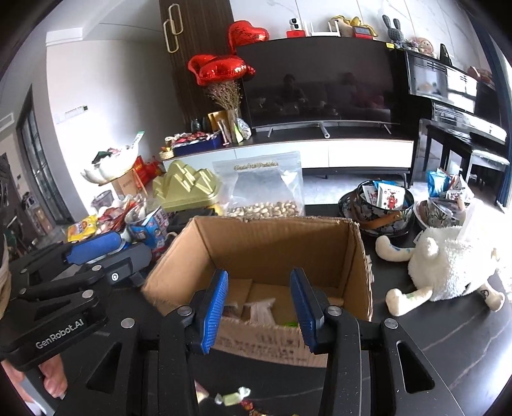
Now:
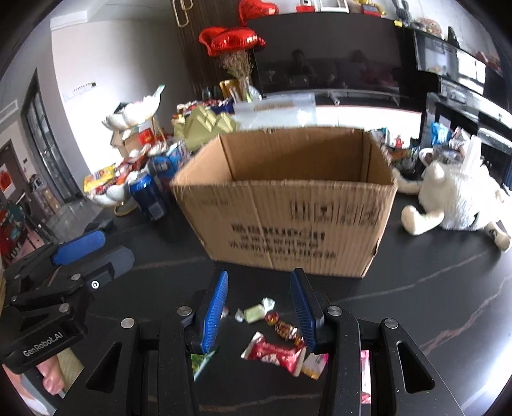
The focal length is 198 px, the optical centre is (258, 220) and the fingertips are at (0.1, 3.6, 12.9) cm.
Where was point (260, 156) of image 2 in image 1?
[238, 244]
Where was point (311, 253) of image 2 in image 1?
[283, 357]
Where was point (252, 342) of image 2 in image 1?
out of view
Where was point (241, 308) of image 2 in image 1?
[220, 393]
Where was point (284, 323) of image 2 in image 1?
[257, 412]
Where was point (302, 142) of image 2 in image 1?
[281, 233]
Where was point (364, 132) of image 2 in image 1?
[350, 222]
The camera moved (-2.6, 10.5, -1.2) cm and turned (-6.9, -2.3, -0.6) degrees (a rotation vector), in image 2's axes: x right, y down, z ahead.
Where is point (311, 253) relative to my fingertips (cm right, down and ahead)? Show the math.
Match in image 1: (283, 357)
Lens distortion: too large to triangulate
Depth by eye ≈ 22.1 cm
Right of the camera ≈ 6.1 cm
Down from the camera ≈ 3.9 cm
From the fingertips = (right, down, depth) - fingertips = (6.1, 3.9, 22.1) - (0.1, 3.6, 12.9) = (6.0, 0.3, 9.2) cm
Between the fingers? no
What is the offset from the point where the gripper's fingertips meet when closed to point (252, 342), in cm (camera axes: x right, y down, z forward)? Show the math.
Match in image 1: out of view, so can't triangulate
Depth by eye ≈ 19.3 cm
Right of the camera ≈ -0.7 cm
Down from the camera ≈ 13.9 cm
From the fingertips = (right, down, depth) - fingertips = (-0.7, 13.9, 19.3) - (0.1, 3.6, 12.9) = (-0.8, 10.3, 6.4) cm
Between the fingers? no
